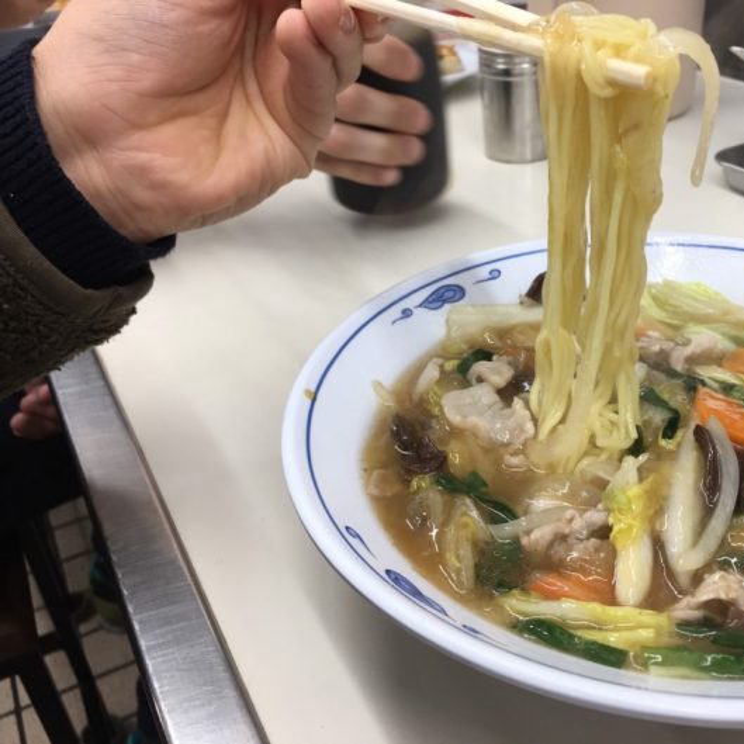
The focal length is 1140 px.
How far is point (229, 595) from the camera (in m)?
0.42
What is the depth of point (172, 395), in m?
0.51
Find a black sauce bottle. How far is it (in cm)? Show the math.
Location: (433, 139)
Edge pixels: (391, 213), (428, 31)
Apparent size = sqrt((428 - 391)^2 + (213 - 31)^2) = 186 px
Actual size: about 10.6 cm
Depth = focal length * actual size / apparent size = 1140 * 10.6 / 186 = 65.0 cm
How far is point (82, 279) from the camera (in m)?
0.45
